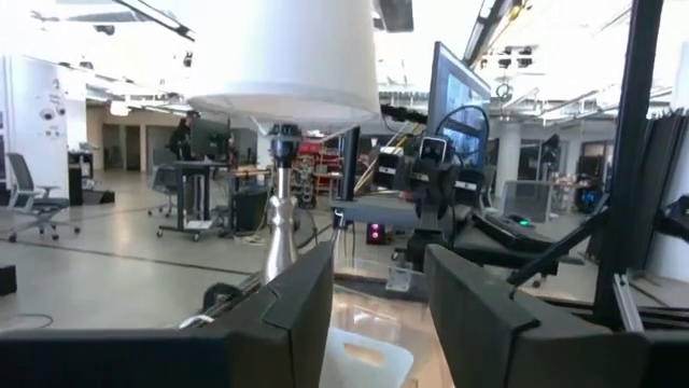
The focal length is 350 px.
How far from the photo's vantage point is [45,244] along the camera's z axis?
3825 mm

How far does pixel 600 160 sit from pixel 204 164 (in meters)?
5.281

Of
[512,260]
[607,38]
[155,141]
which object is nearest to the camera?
[512,260]

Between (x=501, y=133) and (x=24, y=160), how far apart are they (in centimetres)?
628.2

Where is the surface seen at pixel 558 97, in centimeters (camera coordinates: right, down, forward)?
(311.1, -148.9, 510.6)

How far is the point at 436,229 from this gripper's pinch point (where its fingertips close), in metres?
0.683

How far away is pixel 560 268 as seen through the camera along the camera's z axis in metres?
1.087

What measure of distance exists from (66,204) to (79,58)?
2313 millimetres

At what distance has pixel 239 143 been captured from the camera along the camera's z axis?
5297 mm

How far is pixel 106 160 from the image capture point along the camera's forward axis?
594.9 centimetres

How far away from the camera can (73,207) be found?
17.963 feet

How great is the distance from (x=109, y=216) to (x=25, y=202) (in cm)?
103.8

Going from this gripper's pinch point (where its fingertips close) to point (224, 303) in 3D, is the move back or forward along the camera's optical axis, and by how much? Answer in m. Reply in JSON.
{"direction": "forward", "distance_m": 0.559}

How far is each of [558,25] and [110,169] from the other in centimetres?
744.4

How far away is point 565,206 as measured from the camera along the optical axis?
465.9cm

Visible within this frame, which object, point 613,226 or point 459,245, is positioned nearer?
point 613,226

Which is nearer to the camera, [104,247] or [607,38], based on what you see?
[104,247]

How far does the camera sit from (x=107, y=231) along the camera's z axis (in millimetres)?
4495

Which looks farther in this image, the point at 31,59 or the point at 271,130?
the point at 31,59

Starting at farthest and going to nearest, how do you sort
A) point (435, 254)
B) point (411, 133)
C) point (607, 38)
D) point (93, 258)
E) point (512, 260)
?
point (607, 38) > point (93, 258) > point (411, 133) > point (512, 260) > point (435, 254)

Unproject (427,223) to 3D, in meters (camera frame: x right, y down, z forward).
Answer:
(0.176, 0.055, 0.764)

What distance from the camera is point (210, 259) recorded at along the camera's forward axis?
12.268 ft

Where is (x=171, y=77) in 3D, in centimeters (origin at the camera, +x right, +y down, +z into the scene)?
(-285.5, -197.0, 562.2)

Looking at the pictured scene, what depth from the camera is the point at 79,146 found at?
18.319 feet

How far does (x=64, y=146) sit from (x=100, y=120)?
2.556 feet

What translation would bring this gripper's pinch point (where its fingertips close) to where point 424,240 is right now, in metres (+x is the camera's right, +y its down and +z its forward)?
(0.157, 0.073, 0.646)

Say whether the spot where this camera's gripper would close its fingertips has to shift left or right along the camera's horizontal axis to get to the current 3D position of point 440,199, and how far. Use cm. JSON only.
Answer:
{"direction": "right", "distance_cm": 15.0}
